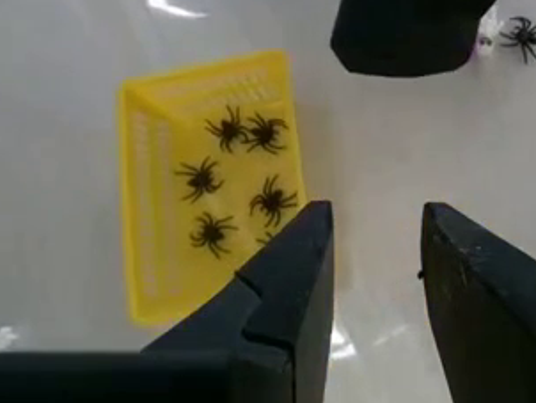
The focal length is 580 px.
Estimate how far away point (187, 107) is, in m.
0.396
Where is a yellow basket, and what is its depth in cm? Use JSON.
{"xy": [171, 103], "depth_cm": 39.0}
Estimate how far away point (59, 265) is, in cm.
40.8
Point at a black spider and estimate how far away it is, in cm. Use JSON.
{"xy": [526, 34], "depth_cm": 38.3}
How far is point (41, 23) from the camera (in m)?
0.458
